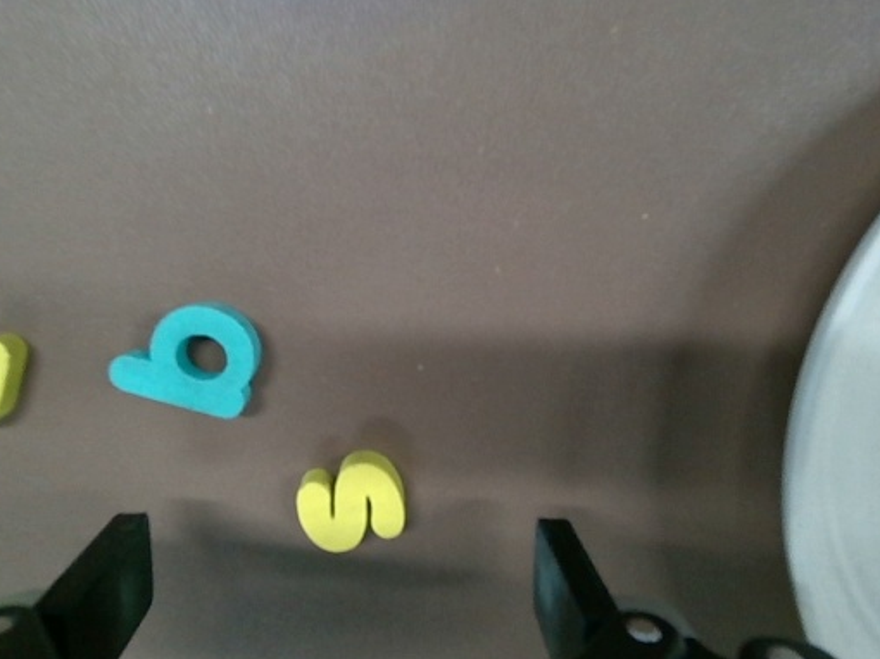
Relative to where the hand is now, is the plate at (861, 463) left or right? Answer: right
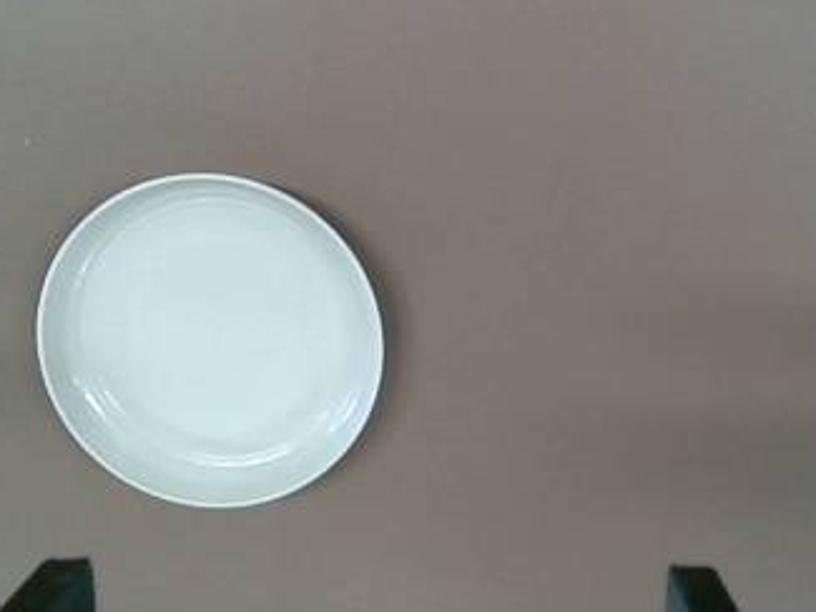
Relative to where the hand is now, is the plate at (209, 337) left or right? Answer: left
